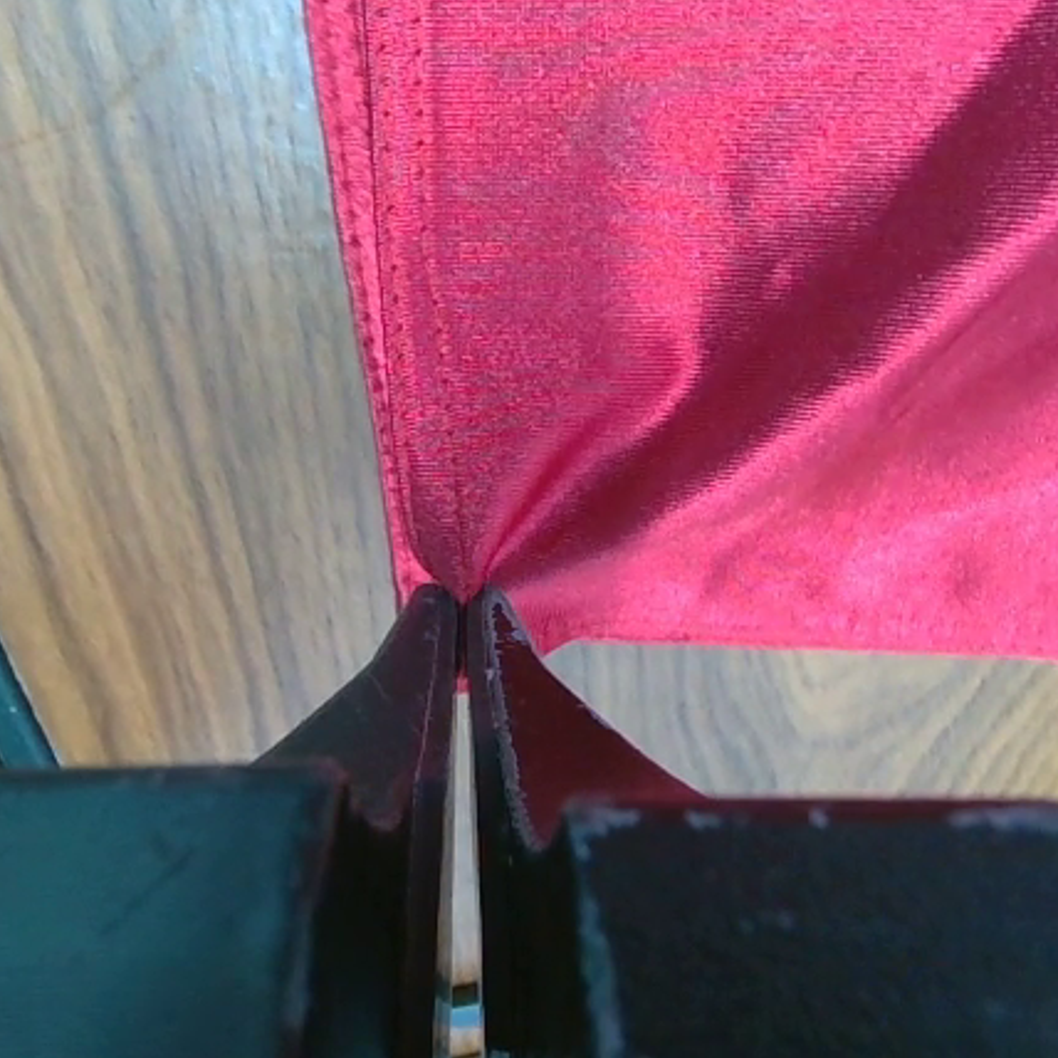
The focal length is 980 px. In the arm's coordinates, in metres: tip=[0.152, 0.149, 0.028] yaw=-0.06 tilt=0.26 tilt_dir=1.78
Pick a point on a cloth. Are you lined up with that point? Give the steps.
Cloth: at (789, 218)
Going straight down, the gripper lands at: (470, 535)
Gap right in the picture ≈ 0.044 m
Gap up in the picture ≈ 0.054 m
Picture right, in the arm's axes = (cos(yaw), sin(yaw)) = (cos(-0.06), sin(-0.06)) = (0.998, -0.060)
Picture up, in the arm's axes = (-sin(yaw), cos(yaw)) = (0.060, 0.998)
Move = gap right * picture right + gap up * picture up = 0.044 * (0.998, -0.060) + 0.054 * (0.060, 0.998) = (0.047, 0.051) m
Target = tip + move = (0.152, 0.149) + (0.047, 0.051) = (0.199, 0.200) m
Distance to move = sqrt(0.047^2 + 0.051^2) = 0.069 m
Lined up (within 0.02 m)? 0.069 >= 0.02, so no
